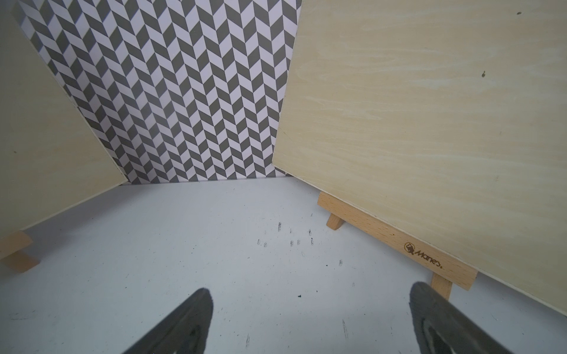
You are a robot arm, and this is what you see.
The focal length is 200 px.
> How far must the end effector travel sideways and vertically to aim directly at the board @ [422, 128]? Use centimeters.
Right 13.3 cm; up 4.1 cm.
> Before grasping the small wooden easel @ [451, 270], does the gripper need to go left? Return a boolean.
False
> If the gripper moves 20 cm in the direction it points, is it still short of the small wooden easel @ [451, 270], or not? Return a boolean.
False
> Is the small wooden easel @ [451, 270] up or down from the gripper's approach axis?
Down.
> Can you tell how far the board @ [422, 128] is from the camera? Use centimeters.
21.3 cm.
